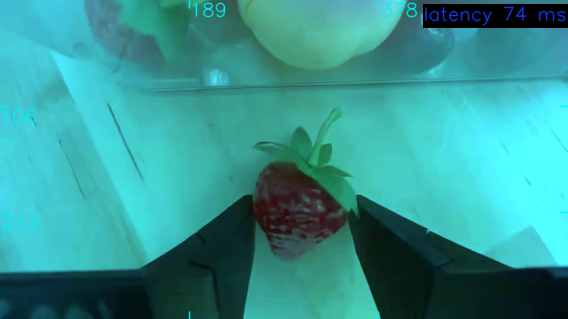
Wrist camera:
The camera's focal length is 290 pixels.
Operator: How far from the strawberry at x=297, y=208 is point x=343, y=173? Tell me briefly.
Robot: I get 1.0 inches.
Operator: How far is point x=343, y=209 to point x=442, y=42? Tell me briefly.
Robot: 2.9 inches
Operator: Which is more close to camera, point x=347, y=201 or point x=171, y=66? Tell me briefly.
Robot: Point x=347, y=201 is the nearer one.
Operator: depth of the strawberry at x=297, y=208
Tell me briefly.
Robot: The depth is 3.5 inches.
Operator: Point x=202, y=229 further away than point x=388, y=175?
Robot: No.
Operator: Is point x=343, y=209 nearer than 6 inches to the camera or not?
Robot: Yes.
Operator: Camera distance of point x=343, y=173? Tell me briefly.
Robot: Maybe 4.1 inches.
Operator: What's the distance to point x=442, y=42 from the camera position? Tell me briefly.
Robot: Approximately 4.3 inches.
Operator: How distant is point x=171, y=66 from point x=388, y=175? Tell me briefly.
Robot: Roughly 3.7 inches in a straight line.
